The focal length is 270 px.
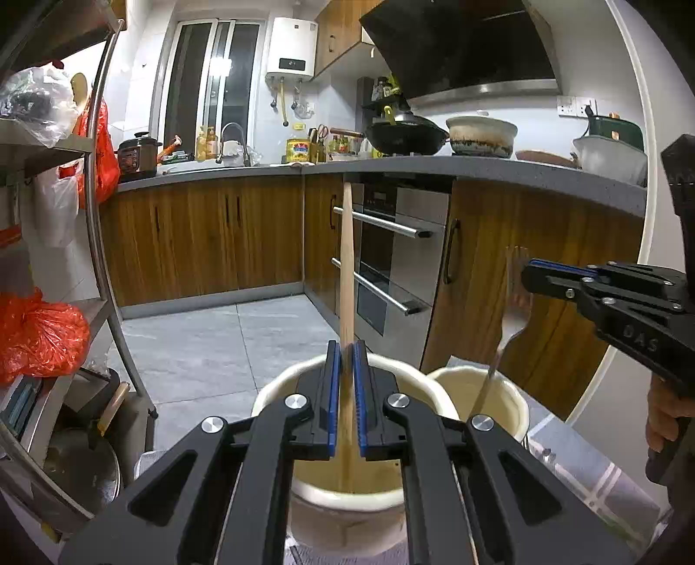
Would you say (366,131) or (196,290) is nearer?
(366,131)

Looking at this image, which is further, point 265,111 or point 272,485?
point 265,111

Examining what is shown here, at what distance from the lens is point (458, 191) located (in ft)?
1.73

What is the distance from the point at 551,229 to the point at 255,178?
1.35m

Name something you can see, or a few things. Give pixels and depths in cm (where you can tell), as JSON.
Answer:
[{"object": "large cream pot", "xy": [278, 386], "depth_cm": 11.0}, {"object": "smaller cream pot", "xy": [513, 396], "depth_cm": 14.6}, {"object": "fork", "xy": [508, 330], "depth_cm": 15.3}, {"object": "wooden utensil", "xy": [346, 260]}]

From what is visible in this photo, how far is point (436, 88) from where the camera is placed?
3.255 feet

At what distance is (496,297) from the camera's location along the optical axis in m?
0.48

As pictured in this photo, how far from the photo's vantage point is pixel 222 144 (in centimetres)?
153.2

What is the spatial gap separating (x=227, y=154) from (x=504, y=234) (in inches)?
69.42

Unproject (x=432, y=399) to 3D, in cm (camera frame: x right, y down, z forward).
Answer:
(3.9, 5.0, 10.5)

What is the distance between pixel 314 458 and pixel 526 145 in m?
1.18

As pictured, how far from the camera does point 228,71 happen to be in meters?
1.45

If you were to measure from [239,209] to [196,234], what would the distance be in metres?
0.27

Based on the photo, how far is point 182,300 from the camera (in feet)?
4.41

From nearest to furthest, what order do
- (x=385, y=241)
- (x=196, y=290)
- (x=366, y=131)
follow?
(x=385, y=241) → (x=366, y=131) → (x=196, y=290)

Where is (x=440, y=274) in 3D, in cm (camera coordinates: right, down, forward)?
(23.4, -2.7, 61.9)

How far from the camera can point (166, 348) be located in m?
1.06

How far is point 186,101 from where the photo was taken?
1.40m
